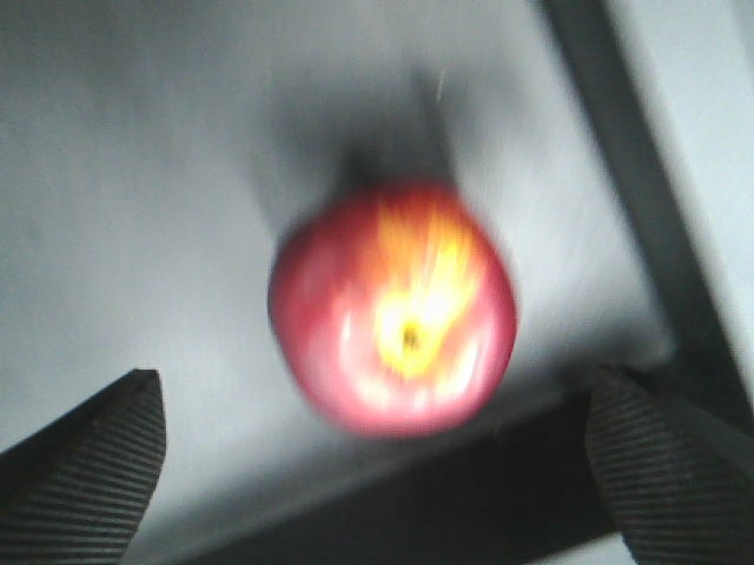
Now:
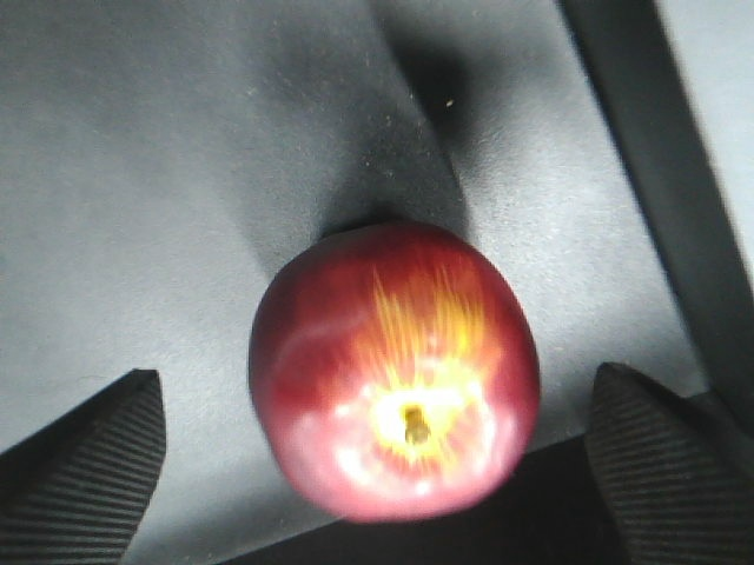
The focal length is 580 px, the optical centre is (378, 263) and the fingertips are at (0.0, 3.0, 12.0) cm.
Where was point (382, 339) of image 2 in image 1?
[385, 255]
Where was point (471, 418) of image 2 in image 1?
[457, 337]
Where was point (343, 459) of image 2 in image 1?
[351, 369]
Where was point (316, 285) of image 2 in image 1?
[329, 221]
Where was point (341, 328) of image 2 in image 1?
[351, 248]
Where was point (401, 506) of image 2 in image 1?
[399, 418]
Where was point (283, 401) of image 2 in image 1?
[301, 319]
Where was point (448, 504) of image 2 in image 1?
[438, 420]
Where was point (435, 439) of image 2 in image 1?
[428, 356]
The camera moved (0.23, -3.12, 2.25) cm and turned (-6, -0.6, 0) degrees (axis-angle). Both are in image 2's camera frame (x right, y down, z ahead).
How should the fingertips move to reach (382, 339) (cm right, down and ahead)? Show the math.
In image 1: (385, 255)
Lens distortion: small
Corrected for the turn = (385, 255) rotated by (6, 0.6, 0) degrees = (391, 194)
Parallax in y = 194 - 339 = -145 px
Pixels from centre = 194 - 263 = -69 px
Depth = (focal length * move down - pixels from centre * move ahead) / parallax = (580 * (-3.12) - (-69) * 2.25) / (-145) = (-1809.6 - (-155.25)) / (-145) = -1654.35 / (-145) = 11.4 cm
Right of the camera = (x - centre x) * depth / focal length = (382 - 378) * 11.4 / 580 = 0.1 cm
Down from the camera = (y - centre y) * depth / focal length = (339 - 263) * 11.4 / 580 = 1.5 cm
Offset = (right, down, depth) - fingertips = (0.1, 1.5, 11.4) - (0.0, 3.0, 12.0) = (0.1, -1.5, -0.6) cm
Between the fingers? maybe
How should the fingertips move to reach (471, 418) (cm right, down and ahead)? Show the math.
In image 1: (457, 337)
Lens distortion: small
Corrected for the turn = (457, 337) rotated by (6, 0.6, 0) degrees = (463, 276)
Parallax in y = 276 - 418 = -142 px
Pixels from centre = 276 - 263 = 13 px
Depth = (focal length * move down - pixels from centre * move ahead) / parallax = (580 * (-3.12) - 13 * 2.25) / (-142) = (-1809.6 - 29.25) / (-142) = -1838.85 / (-142) = 12.9 cm
Right of the camera = (x - centre x) * depth / focal length = (471 - 378) * 12.9 / 580 = 2.1 cm
Down from the camera = (y - centre y) * depth / focal length = (418 - 263) * 12.9 / 580 = 3.4 cm
Offset = (right, down, depth) - fingertips = (2.1, 3.4, 12.9) - (0.0, 3.0, 12.0) = (2.1, 0.4, 0.9) cm
Between the fingers? maybe
